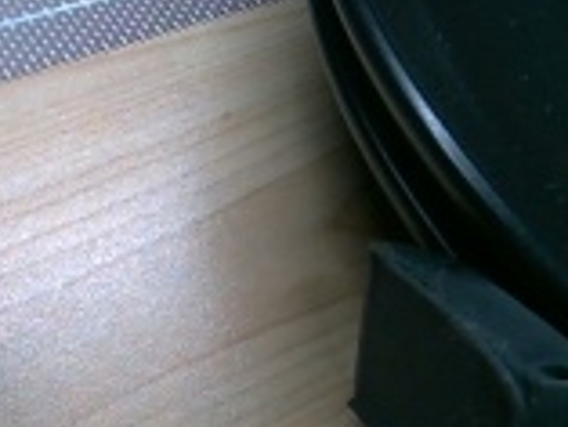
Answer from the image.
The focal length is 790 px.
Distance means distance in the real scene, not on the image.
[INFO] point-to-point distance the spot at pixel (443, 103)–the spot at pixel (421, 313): 3.1 cm
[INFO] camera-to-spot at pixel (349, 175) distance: 14.6 cm
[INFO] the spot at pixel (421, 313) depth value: 8.5 cm
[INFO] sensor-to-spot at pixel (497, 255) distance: 8.8 cm
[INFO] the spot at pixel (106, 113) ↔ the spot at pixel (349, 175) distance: 4.4 cm
